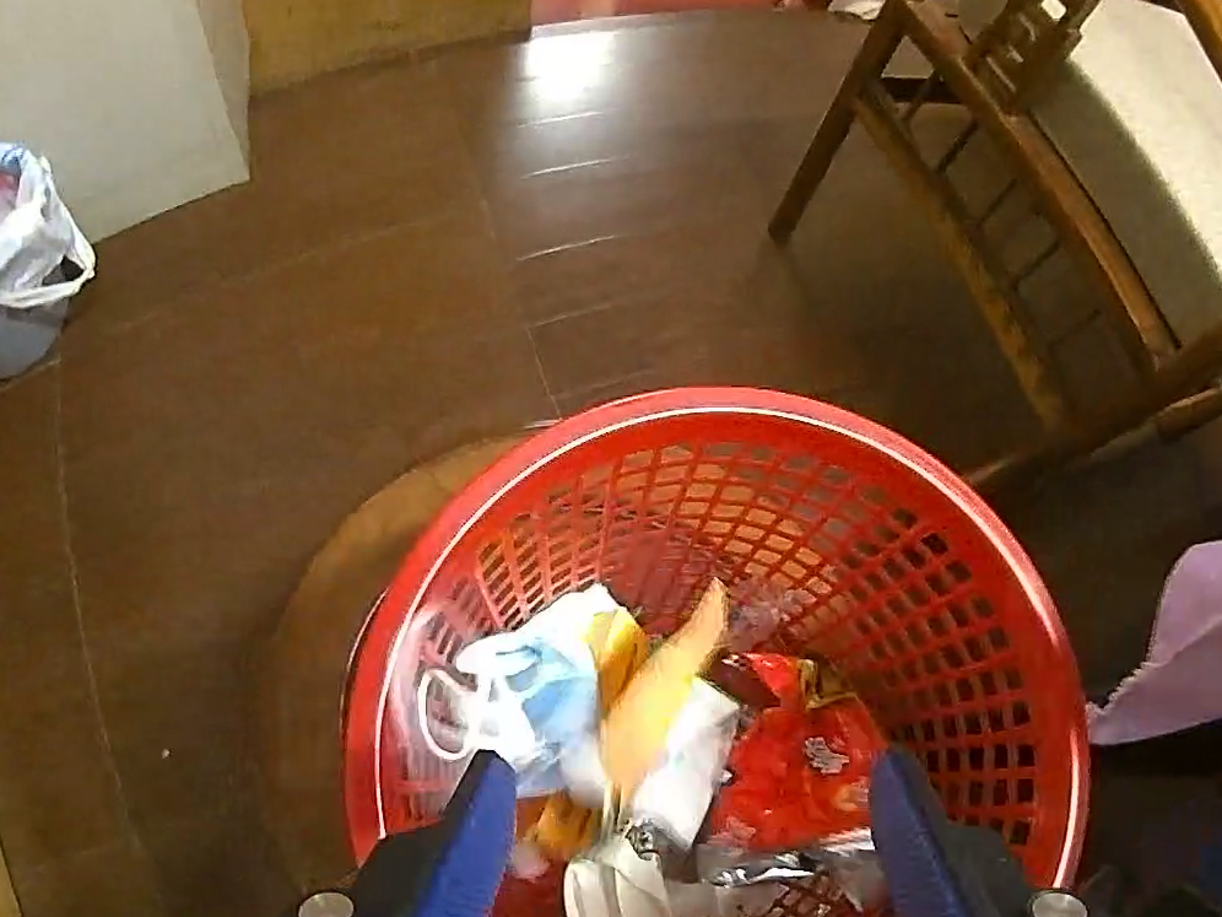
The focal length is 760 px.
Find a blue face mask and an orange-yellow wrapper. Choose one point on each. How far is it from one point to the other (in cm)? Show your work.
Blue face mask: at (528, 690), depth: about 23.9 cm
Orange-yellow wrapper: at (663, 696), depth: about 26.4 cm
Gap in the image plane: about 4.3 cm
Depth gap = 26.4 - 23.9 = 2.5 cm
Distance = sqrt(gap in the image plane^2 + depth gap^2) = sqrt(4.3^2 + 2.5^2) = 5.0 cm
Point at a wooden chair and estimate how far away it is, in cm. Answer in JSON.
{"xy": [1160, 156], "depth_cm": 44.4}
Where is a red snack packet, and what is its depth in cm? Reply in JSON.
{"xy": [798, 758], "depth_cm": 27.3}
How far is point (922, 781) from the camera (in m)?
0.103
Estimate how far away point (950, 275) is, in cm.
98.9
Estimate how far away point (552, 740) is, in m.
0.243
